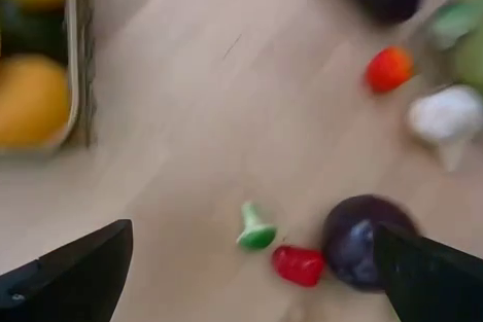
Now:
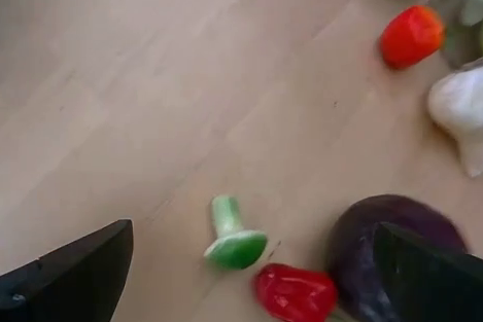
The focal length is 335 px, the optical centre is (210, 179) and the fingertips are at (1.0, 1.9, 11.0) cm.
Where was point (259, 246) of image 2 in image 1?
[270, 234]
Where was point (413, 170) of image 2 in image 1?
[397, 170]
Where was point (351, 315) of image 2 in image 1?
[337, 277]
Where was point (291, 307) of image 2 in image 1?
[295, 273]
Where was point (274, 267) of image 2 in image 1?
[283, 248]
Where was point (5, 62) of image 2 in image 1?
[109, 126]
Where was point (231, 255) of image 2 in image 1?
[252, 241]
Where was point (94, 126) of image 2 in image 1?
[163, 161]
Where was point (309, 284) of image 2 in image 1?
[306, 258]
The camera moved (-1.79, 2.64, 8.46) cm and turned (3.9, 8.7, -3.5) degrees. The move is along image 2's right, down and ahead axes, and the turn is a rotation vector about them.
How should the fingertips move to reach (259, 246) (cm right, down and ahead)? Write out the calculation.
In image 1: (270, 234)
Lens distortion: small
Without the rotation = (270, 234) rotated by (-3.9, -8.7, 3.5) degrees = (215, 259)
Parallax in x = 215 - 259 = -44 px
Pixels from centre = 215 - 210 = 5 px
Depth = (focal length * move right - pixels from centre * move ahead) / parallax = (335 * (-1.79) - 5 * 8.46) / (-44) = (-599.65 - 42.3) / (-44) = -641.95 / (-44) = 14.6 cm
Right of the camera = (x - centre x) * depth / focal length = (259 - 210) * 14.6 / 335 = 2.1 cm
Down from the camera = (y - centre y) * depth / focal length = (246 - 179) * 14.6 / 335 = 2.9 cm
From the fingertips = (right, down, depth) - fingertips = (2.1, 2.9, 14.6) - (1.0, 1.9, 11.0) = (1.1, 1.0, 3.6) cm
Between the fingers? no
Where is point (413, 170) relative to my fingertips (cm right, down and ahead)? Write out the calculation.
In image 1: (397, 170)
Lens distortion: small
Without the rotation = (397, 170) rotated by (-3.9, -8.7, 3.5) degrees = (335, 202)
Parallax in x = 335 - 413 = -78 px
Pixels from centre = 335 - 210 = 125 px
Depth = (focal length * move right - pixels from centre * move ahead) / parallax = (335 * (-1.79) - 125 * 8.46) / (-78) = (-599.65 - 1057.5) / (-78) = -1657.15 / (-78) = 21.2 cm
Right of the camera = (x - centre x) * depth / focal length = (413 - 210) * 21.2 / 335 = 12.8 cm
Down from the camera = (y - centre y) * depth / focal length = (170 - 179) * 21.2 / 335 = -0.6 cm
From the fingertips = (right, down, depth) - fingertips = (12.8, -0.6, 21.2) - (1.0, 1.9, 11.0) = (11.8, -2.5, 10.2) cm
Between the fingers? no
